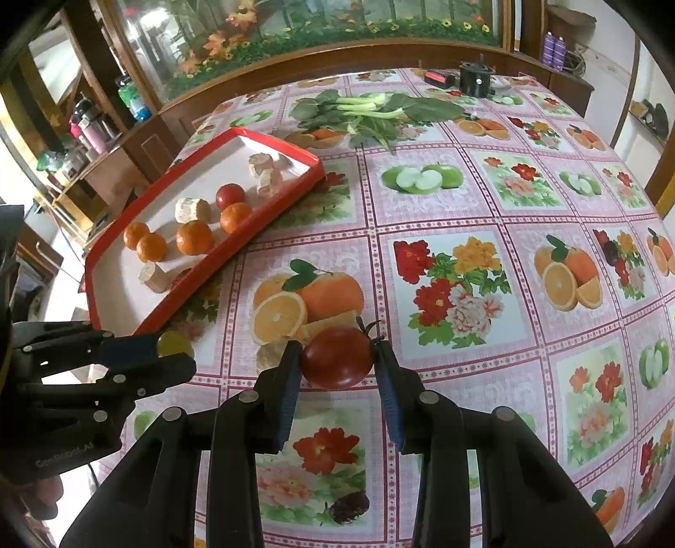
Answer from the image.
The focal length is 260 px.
Question: Would a depth camera at this viewpoint give the leafy greens a lesser depth reading than the red tomato at (338, 358)? Return JSON.
Answer: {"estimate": "no"}

Question: To stretch a string straight from the camera to one object, which needs the shorter string, the leafy greens or the red tomato at (338, 358)? Return JSON.
Answer: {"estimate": "the red tomato"}

